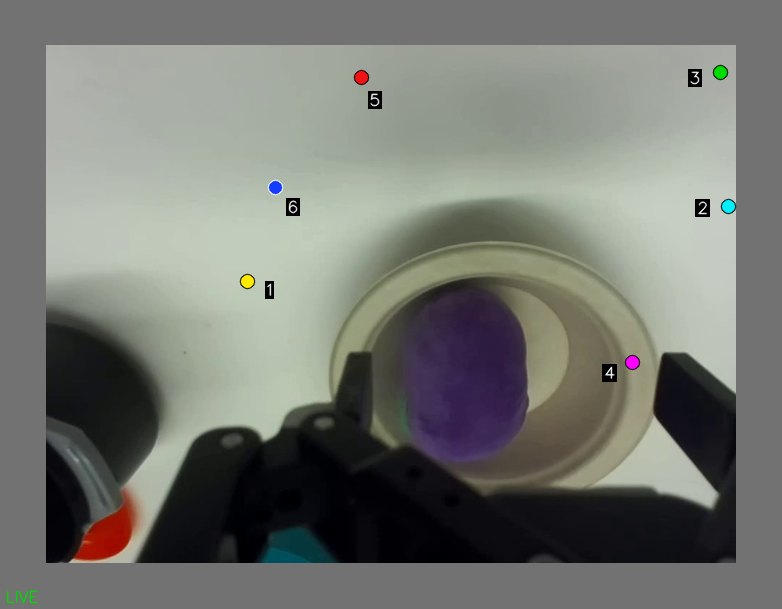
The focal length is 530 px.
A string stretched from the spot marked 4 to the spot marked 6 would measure 7 inches.
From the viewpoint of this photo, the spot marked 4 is 9 inches away.
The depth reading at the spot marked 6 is 10 inches.
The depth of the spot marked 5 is 9 inches.
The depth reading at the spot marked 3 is 8 inches.
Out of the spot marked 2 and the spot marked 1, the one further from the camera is the spot marked 1.
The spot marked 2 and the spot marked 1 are 9 inches apart.
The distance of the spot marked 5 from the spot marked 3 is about 6 inches.
